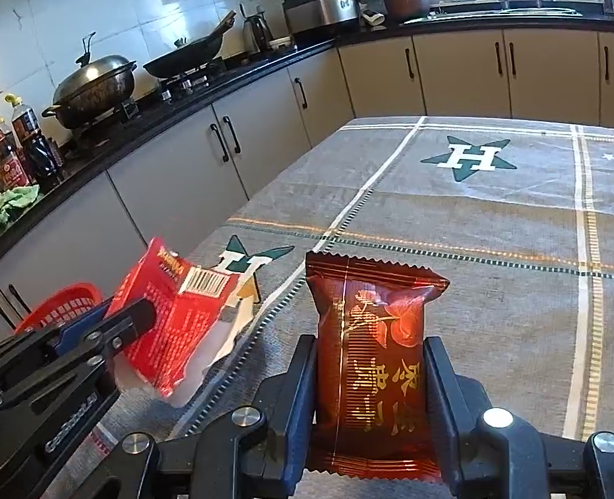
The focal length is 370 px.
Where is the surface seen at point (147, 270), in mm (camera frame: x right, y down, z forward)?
(-97, 12, 210)

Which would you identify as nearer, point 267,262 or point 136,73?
point 267,262

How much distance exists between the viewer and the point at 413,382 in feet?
0.324

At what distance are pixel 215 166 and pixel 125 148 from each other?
312 millimetres

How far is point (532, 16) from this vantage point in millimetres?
964

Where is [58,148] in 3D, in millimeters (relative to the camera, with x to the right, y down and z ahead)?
(-788, -303, 938)

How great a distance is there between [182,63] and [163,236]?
0.661 meters

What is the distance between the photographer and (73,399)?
0.369 feet

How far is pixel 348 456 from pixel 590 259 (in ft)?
0.716

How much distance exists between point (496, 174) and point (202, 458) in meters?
0.346

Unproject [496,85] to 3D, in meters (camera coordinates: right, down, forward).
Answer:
(0.704, -0.639, 1.187)

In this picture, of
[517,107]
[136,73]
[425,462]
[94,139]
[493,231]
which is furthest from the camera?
[136,73]

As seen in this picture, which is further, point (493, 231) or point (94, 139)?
point (94, 139)

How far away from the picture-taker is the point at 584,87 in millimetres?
969

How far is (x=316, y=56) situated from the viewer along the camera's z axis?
54.43 inches

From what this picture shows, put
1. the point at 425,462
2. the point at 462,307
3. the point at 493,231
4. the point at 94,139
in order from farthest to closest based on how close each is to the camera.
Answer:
1. the point at 94,139
2. the point at 493,231
3. the point at 462,307
4. the point at 425,462

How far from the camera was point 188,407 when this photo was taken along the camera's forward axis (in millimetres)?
214

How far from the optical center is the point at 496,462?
6.1 centimetres

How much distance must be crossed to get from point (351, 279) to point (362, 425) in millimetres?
47

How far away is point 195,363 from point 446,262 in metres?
0.178

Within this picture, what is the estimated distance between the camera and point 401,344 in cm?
10.4

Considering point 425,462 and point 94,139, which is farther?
point 94,139

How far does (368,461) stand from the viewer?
95 mm
